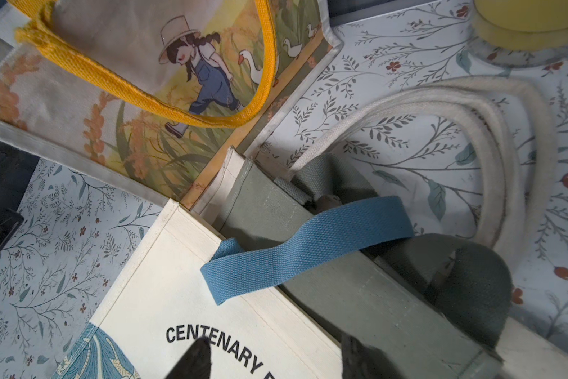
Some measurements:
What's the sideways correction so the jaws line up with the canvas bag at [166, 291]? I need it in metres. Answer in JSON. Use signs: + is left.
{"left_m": 0.117}
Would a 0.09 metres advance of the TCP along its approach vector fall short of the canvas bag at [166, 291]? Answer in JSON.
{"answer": true}
